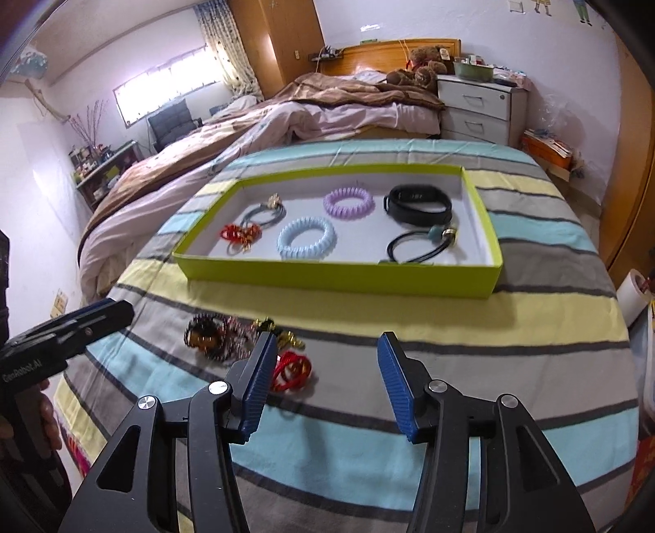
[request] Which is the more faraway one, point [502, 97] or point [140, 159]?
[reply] point [140, 159]
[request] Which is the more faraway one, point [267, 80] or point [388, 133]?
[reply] point [267, 80]
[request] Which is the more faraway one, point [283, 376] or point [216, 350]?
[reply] point [216, 350]
